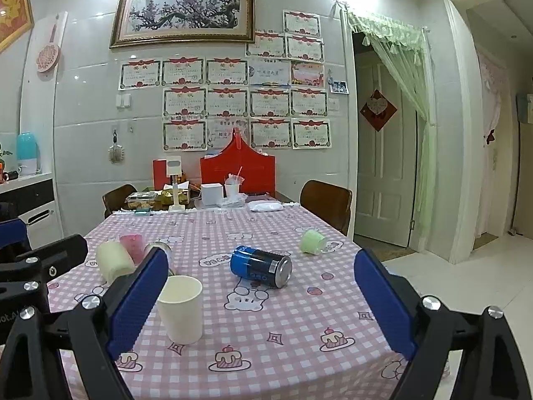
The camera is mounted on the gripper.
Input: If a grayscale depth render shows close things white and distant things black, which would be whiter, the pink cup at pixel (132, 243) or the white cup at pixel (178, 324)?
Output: the white cup
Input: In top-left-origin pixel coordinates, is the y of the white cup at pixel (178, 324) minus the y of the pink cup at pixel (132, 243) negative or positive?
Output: positive
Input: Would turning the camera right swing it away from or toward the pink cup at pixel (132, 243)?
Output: away from
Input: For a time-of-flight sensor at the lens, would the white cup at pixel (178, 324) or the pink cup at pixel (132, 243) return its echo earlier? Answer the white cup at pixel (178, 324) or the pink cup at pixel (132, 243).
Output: the white cup
